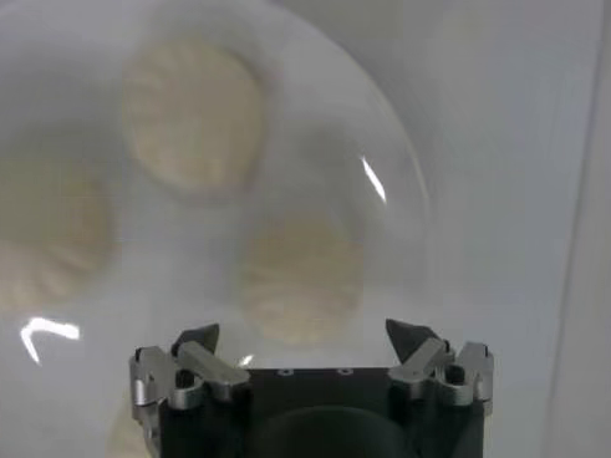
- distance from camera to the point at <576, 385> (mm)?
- 349 millimeters.
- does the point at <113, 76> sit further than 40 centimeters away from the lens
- Nope.
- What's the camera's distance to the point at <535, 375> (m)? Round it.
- 0.34 meters.
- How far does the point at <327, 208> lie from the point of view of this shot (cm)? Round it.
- 27 centimeters.
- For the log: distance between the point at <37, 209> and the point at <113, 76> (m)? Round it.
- 0.08 meters.
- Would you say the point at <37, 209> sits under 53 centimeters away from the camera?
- Yep.
